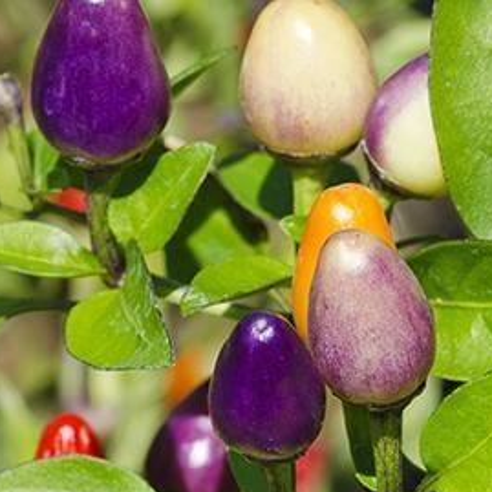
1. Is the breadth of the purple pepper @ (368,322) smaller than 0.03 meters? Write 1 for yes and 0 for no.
1
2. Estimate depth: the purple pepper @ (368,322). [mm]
392 millimeters or so.
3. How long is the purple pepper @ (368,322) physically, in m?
Roughly 0.02 meters at its longest.
